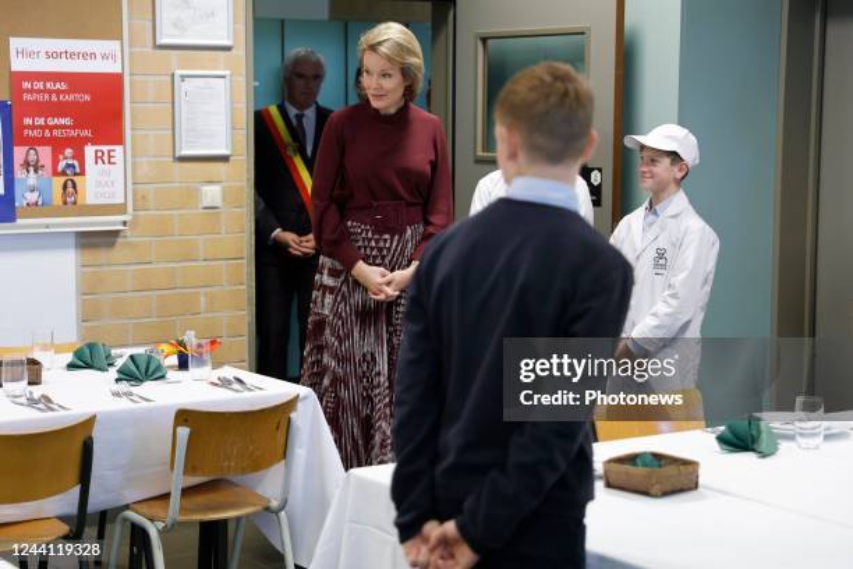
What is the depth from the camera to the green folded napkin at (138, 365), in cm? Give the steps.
Edge pixels: (115, 379), (167, 371)
True size across the view ≈ 16.0 cm
Size in the image = √((167 - 115)² + (379 - 371)²) = 53 px
Focal length ≈ 1340 px
Distance from the camera = focal length · true size / size in the image = 1340 · 16.0 / 53 = 404.5 cm
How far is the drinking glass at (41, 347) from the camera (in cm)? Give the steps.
Edge pixels: (46, 328), (47, 368)
True size across the view ≈ 12.7 cm
Size in the image = √((47 - 46)² + (368 - 328)²) = 40 px
Distance from the camera = focal length · true size / size in the image = 1340 · 12.7 / 40 = 425.4 cm
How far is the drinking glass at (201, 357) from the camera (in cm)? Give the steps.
Edge pixels: (200, 339), (200, 379)
True size across the view ≈ 12.6 cm
Size in the image = 379 - 339 = 40 px
Distance from the camera = focal length · true size / size in the image = 1340 · 12.6 / 40 = 422.1 cm
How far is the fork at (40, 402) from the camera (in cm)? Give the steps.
Edge pixels: (26, 399), (55, 404)
True size across the view ≈ 8.4 cm
Size in the image = √((55 - 26)² + (404 - 399)²) = 29 px
Distance from the camera = focal length · true size / size in the image = 1340 · 8.4 / 29 = 388.1 cm
